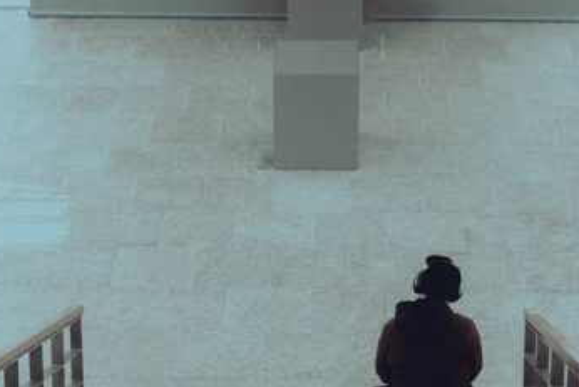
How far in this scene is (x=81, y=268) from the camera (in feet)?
39.7

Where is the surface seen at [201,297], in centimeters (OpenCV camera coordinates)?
(-52, 62, 1176)

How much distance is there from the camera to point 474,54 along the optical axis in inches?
618

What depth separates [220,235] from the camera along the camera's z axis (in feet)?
41.1

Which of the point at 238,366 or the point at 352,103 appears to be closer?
the point at 238,366

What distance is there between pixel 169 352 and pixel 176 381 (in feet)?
1.05

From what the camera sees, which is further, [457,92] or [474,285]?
[457,92]

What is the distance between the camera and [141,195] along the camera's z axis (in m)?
13.1

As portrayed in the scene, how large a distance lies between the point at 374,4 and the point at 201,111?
2497mm

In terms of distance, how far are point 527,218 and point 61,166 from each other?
10.5 feet

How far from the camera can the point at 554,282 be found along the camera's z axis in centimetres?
1196

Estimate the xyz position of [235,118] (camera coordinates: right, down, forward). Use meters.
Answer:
(-0.39, -0.55, 14.37)

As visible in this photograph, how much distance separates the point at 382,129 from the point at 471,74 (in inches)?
53.4

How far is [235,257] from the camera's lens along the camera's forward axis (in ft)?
40.2

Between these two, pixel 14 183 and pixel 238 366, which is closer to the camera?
pixel 238 366

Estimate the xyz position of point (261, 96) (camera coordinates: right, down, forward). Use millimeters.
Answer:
(-206, -724, 14817)

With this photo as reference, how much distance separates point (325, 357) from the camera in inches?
437

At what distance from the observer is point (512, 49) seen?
15.8 metres

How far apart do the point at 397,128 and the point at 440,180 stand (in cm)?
98

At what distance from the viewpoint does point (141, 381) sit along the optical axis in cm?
1085

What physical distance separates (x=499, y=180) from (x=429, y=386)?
525 cm
